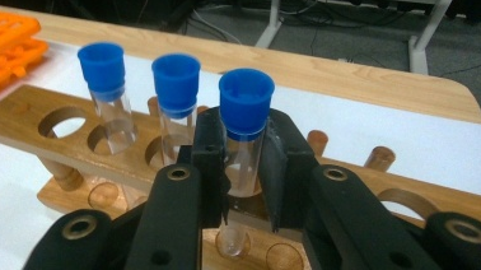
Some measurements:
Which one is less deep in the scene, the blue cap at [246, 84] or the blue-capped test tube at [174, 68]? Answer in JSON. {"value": "blue cap"}
